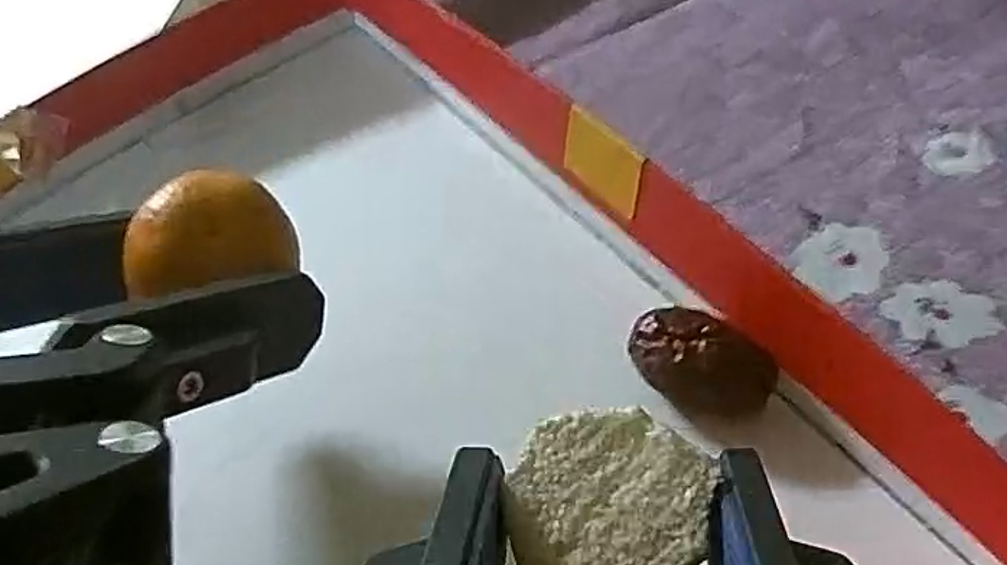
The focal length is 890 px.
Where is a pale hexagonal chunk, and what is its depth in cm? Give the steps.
Position in the image: (600, 493)
Endpoints: (505, 496), (707, 519)
Size in pixels = sqrt((707 - 505)^2 + (519 - 496)^2) = 203 px
Actual size: about 2.5 cm
Depth = focal length * actual size / size in pixels = 890 * 2.5 / 203 = 11.0 cm
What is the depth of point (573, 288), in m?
0.194
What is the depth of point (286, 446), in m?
0.169
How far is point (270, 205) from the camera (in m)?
0.153
